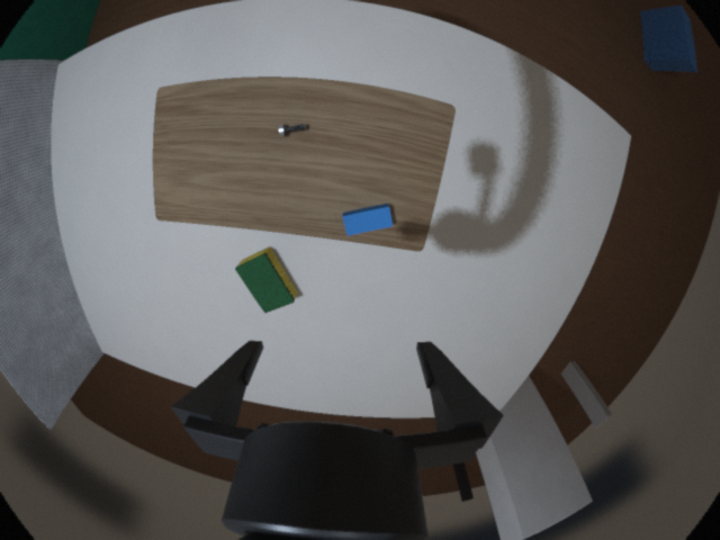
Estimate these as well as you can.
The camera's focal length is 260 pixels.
how much sideways and how much vertical for the gripper to target the bolt
Give it in mm. Slide 85mm left and 136mm up.
How far is the bolt beyond where the jaws currently end, along the gripper axis? Give it in mm. Close to 282mm.
I need the distance from the fingertips to the block seen at 367,219. Give it in mm. About 283mm.
Would a 200mm advance of the TCP along its approach vector fall short of the sponge seen at 267,280? yes
By how much, and which way, is the sponge seen at 267,280 off to the side of the gripper? Give it in mm. About 140mm left.
Tell me the along-axis distance from the gripper's tips to the spot at pixel 401,222. Give it in mm. Approximately 307mm.
I need to point straight at the spot at pixel 458,74. How much left/right, how much up/down? Give it in mm. 164mm right and 235mm up, then it's aligned.
How should I move, left or right, to get my gripper in line with the spot at pixel 401,222? For the spot at pixel 401,222, it's right.
